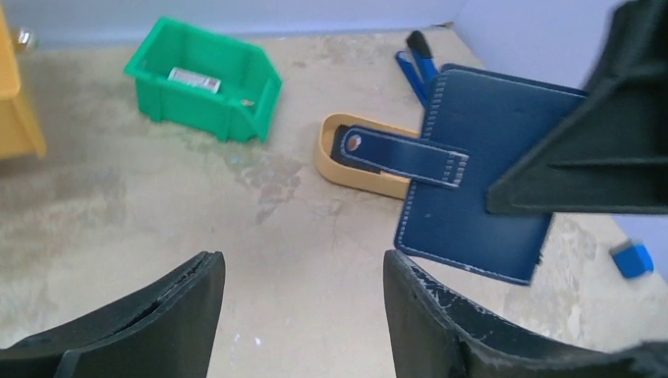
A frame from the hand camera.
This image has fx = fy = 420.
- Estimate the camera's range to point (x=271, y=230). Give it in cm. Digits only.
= 51.1
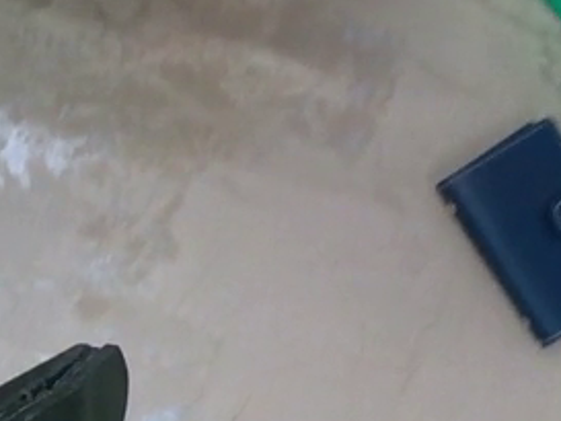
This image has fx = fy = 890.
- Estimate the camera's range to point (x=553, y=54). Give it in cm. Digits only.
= 50.8
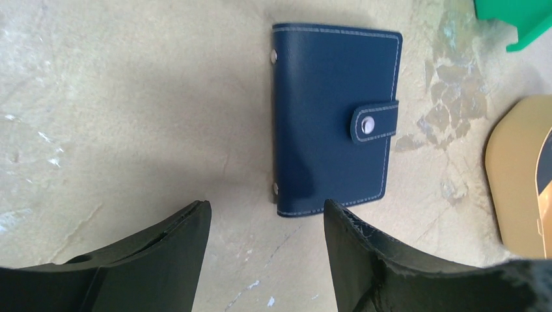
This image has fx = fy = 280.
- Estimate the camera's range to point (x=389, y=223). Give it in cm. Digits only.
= 22.6
